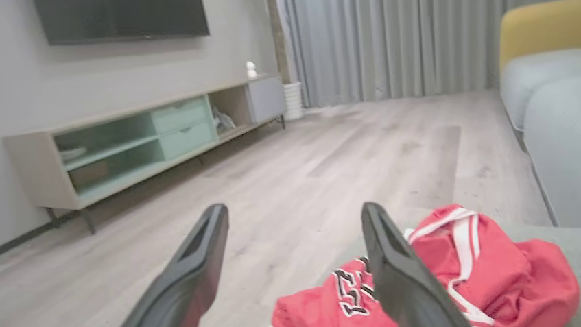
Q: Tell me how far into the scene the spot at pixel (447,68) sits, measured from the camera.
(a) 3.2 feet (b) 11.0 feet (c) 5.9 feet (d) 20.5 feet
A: b
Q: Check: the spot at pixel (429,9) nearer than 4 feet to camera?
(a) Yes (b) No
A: b
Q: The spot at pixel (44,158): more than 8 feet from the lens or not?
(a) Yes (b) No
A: b
